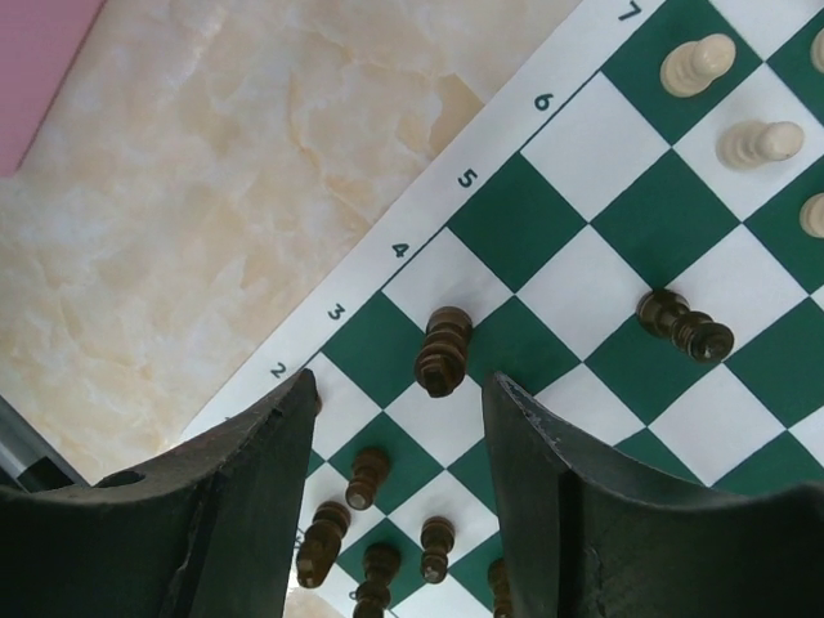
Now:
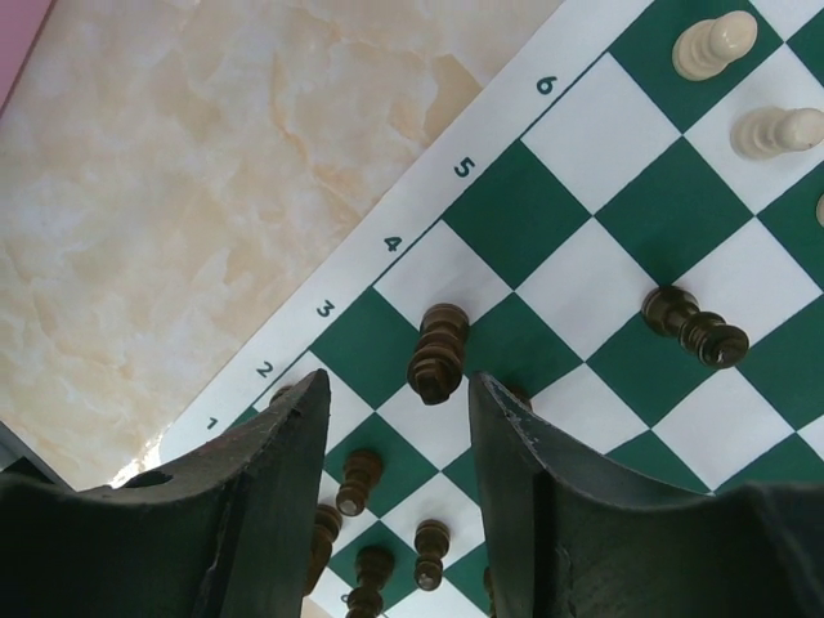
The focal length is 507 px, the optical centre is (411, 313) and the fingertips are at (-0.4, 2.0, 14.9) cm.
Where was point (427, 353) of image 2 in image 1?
[433, 350]
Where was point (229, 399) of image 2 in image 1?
[244, 399]
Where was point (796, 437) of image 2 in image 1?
[787, 434]
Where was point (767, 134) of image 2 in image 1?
[749, 146]
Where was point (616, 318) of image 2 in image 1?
[612, 320]
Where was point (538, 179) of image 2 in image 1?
[537, 189]
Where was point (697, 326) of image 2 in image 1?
[686, 324]
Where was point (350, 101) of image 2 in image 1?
[361, 117]
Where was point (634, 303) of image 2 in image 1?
[628, 305]
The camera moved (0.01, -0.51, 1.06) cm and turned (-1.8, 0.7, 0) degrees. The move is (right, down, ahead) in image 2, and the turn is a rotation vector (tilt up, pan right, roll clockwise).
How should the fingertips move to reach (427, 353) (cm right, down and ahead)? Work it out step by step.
Match in image 1: (433, 350)
Lens distortion: small
With the camera's turn undone = (433, 350) rotated by (1.8, -0.7, 0) degrees = (427, 334)
Shift in y = 334 - 353 = -19 px
Pixels from centre = 334 - 313 = 21 px
Depth = (focal length * move down - pixels from centre * move ahead) / shift = (507 * (-0.51) - 21 * 1.06) / (-19) = (-258.57 - 22.26) / (-19) = -280.83 / (-19) = 14.8 cm
Right of the camera = (x - centre x) * depth / focal length = (427 - 411) * 14.8 / 507 = 0.5 cm
Down from the camera = (y - centre y) * depth / focal length = (353 - 313) * 14.8 / 507 = 1.2 cm
From the fingertips = (right, down, depth) - fingertips = (0.5, 1.2, 14.8) - (-0.4, 2.0, 14.9) = (0.9, -0.8, -0.1) cm
Between the fingers? maybe
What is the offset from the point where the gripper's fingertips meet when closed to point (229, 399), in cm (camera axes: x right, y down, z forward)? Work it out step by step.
Match in image 1: (244, 399)
Lens distortion: small
With the camera's turn undone = (244, 399) rotated by (1.8, -0.7, 0) degrees = (238, 383)
Shift in y = 383 - 399 = -16 px
Pixels from centre = 383 - 313 = 70 px
Depth = (focal length * move down - pixels from centre * move ahead) / shift = (507 * (-0.51) - 70 * 1.06) / (-16) = (-258.57 - 74.2) / (-16) = -332.77 / (-16) = 20.8 cm
Right of the camera = (x - centre x) * depth / focal length = (229 - 411) * 20.8 / 507 = -7.5 cm
Down from the camera = (y - centre y) * depth / focal length = (399 - 313) * 20.8 / 507 = 3.5 cm
From the fingertips = (right, down, depth) - fingertips = (-7.5, 3.5, 20.8) - (-0.4, 2.0, 14.9) = (-7.1, 1.5, 5.9) cm
Between the fingers? no
